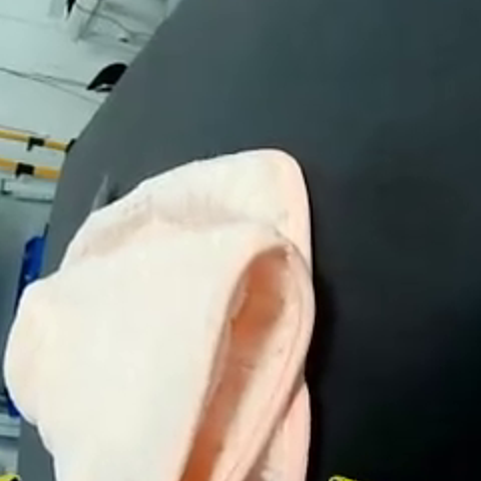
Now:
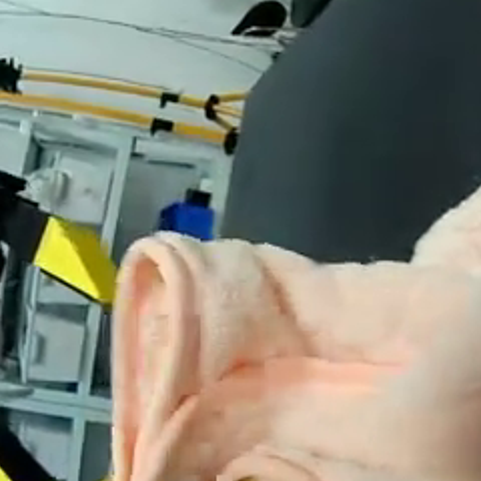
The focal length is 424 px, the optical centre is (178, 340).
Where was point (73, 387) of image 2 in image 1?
out of view
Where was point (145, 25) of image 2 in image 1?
[22, 71]
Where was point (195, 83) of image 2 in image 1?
[60, 127]
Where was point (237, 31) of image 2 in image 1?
[91, 86]
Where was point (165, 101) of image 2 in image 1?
[32, 144]
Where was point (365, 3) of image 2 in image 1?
[96, 127]
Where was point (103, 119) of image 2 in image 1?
out of view
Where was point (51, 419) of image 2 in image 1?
out of view
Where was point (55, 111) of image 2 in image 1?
out of view
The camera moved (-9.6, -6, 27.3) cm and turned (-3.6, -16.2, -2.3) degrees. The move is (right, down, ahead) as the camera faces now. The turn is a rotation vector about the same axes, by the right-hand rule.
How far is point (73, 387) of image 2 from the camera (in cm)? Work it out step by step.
Match in image 1: out of view, so can't triangulate
Estimated depth ≈ 173.8 cm
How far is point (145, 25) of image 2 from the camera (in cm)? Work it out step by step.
Match in image 1: (22, 71)
Lens distortion: too large to triangulate
Estimated depth ≈ 180.4 cm
